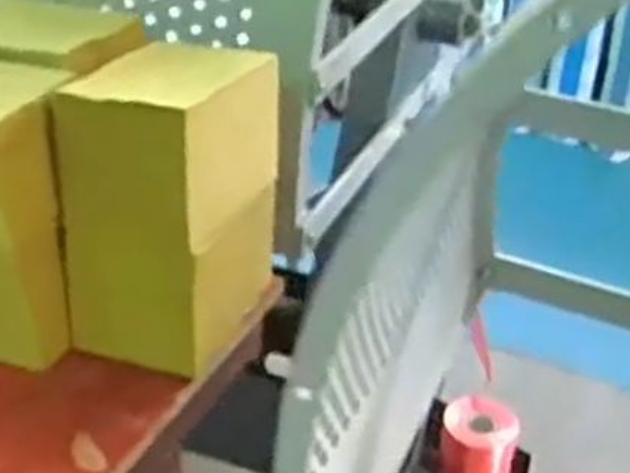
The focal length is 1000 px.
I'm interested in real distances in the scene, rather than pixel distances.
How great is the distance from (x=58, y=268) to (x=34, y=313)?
0.136ft

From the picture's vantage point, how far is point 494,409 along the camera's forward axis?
1688mm

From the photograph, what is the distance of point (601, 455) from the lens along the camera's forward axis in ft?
6.59

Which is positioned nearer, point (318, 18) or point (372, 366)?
point (372, 366)

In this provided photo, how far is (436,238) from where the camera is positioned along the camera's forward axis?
0.84 metres

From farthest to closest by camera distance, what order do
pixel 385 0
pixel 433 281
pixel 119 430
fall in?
pixel 385 0 > pixel 433 281 > pixel 119 430

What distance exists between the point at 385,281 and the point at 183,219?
161 mm

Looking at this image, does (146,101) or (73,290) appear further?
(73,290)

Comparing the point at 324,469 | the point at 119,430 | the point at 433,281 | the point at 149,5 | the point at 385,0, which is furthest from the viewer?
the point at 385,0

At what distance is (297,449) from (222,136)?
0.28 meters

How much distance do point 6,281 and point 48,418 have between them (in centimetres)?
10.8

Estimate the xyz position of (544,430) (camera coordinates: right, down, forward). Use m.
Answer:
(0.461, 0.386, 2.015)

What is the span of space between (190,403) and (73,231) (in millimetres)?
168

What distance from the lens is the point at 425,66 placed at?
1.35 m

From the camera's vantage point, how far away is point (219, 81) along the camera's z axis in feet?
2.54

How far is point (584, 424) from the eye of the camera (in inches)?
79.43

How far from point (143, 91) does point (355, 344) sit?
24.5 centimetres

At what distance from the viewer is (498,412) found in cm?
168.7

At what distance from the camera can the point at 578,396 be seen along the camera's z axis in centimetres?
198.4

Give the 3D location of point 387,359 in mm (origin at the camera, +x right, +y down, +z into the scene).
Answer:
(56, 93, 776)

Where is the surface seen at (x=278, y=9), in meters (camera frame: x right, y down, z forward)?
(-0.034, -0.215, 0.933)

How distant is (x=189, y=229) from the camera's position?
0.77m

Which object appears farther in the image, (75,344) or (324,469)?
(75,344)
